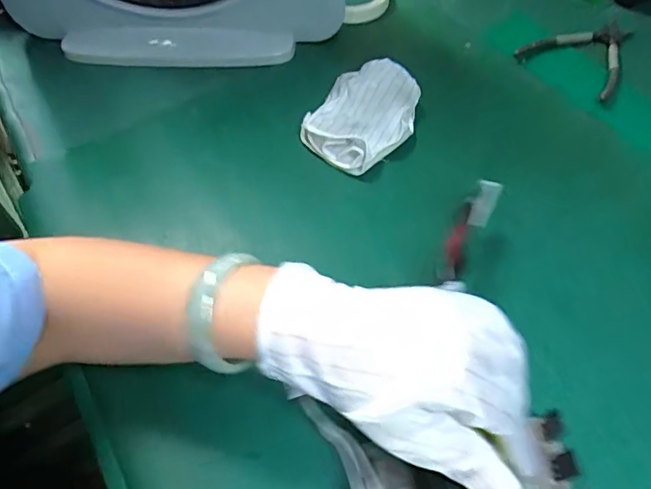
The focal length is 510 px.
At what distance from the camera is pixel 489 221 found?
41.5cm

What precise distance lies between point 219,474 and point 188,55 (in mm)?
426

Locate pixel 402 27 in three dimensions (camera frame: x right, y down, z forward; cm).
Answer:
(8.8, -24.9, 58.4)

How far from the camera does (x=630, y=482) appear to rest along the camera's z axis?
32.6cm

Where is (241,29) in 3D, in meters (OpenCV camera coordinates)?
(-0.088, -0.226, 0.533)

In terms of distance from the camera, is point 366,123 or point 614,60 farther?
point 614,60

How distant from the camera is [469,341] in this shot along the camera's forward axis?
9.65 inches

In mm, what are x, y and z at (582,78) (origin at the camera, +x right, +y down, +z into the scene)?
(272, -176, 537)

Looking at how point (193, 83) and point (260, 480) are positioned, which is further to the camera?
point (193, 83)

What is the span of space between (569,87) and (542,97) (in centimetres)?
3.2

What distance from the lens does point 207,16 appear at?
1.744 ft

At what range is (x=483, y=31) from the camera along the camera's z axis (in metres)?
0.583

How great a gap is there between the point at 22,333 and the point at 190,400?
0.117 meters

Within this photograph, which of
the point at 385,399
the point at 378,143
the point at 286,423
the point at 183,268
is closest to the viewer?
the point at 385,399

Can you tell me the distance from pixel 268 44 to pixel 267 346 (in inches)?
15.25

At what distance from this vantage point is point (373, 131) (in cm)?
46.9

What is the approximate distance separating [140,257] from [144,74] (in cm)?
32.1

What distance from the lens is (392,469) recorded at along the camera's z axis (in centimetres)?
32.0

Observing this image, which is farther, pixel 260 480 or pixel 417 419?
pixel 260 480

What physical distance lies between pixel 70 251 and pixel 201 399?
0.422 feet

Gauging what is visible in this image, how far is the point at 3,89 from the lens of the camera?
524 millimetres

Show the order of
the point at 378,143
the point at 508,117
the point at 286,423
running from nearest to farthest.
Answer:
1. the point at 286,423
2. the point at 378,143
3. the point at 508,117

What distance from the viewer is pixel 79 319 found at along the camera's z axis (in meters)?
0.305
